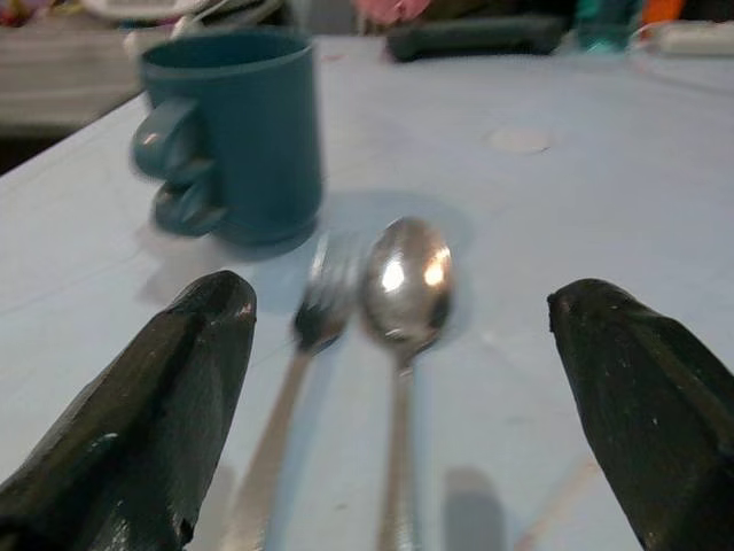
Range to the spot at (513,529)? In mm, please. ~126mm.
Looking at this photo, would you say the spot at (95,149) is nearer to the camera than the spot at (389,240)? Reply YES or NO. NO.
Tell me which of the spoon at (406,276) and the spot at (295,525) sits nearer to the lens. The spot at (295,525).
